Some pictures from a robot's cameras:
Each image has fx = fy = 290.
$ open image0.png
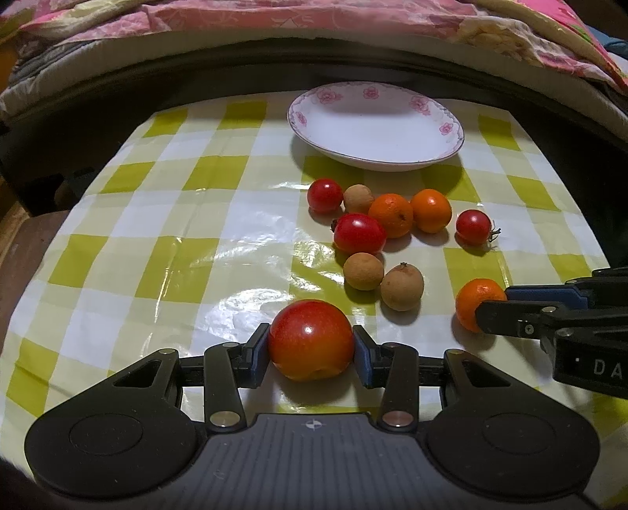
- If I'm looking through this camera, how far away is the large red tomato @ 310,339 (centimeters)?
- The large red tomato @ 310,339 sits about 12.2 cm away.
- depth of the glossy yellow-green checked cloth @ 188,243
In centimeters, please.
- Roughly 21.2 cm.
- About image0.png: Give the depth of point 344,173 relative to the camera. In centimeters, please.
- 26.1 cm.
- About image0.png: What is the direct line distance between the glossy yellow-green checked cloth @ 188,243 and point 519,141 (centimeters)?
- Around 42.2 cm.
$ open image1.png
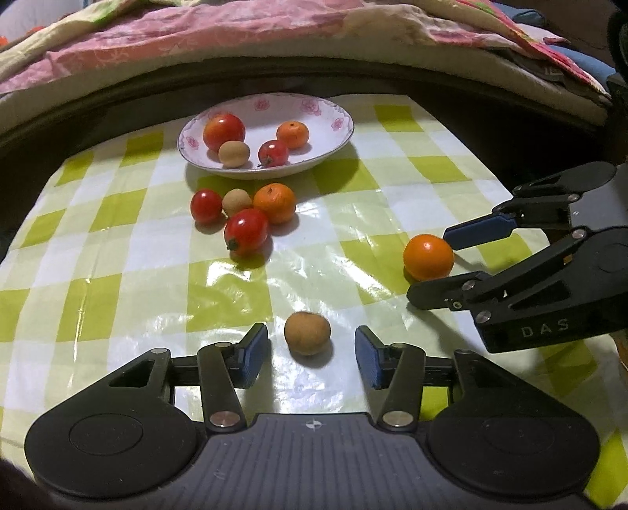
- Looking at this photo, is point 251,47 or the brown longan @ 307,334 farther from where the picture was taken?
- That's point 251,47.
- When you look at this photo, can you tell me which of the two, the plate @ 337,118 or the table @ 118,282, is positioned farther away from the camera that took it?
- Looks like the plate.
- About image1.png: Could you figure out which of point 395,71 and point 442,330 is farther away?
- point 395,71
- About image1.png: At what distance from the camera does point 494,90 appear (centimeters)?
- Roughly 37.8 cm.
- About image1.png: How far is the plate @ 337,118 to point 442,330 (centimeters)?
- Estimated: 24.8 cm.
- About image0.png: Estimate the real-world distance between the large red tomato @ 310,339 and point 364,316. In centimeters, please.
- Best guess: 6.6 cm.
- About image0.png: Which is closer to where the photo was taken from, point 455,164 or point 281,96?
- Point 455,164 is nearer the lens.
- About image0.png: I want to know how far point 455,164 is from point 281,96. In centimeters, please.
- 23.2 cm or so.
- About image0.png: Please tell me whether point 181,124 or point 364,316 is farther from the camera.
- I think point 181,124.
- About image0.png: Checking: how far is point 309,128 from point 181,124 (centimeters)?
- Around 18.2 cm.
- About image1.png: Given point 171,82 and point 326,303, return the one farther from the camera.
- Farther: point 171,82
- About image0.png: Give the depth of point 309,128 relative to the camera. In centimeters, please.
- Close to 28.3 cm.
